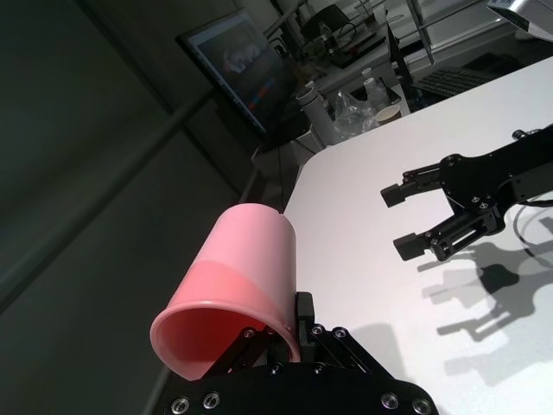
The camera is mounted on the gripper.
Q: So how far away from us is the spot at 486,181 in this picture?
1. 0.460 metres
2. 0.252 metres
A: 2. 0.252 metres
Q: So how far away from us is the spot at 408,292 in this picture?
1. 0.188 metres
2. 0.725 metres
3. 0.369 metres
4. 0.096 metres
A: 3. 0.369 metres
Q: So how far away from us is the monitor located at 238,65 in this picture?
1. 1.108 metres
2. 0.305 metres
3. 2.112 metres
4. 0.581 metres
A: 1. 1.108 metres
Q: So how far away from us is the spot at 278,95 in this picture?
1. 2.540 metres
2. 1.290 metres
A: 2. 1.290 metres
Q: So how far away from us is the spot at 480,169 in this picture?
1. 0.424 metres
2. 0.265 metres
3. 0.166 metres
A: 2. 0.265 metres
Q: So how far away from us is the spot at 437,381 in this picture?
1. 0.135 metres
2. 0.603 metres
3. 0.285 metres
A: 3. 0.285 metres
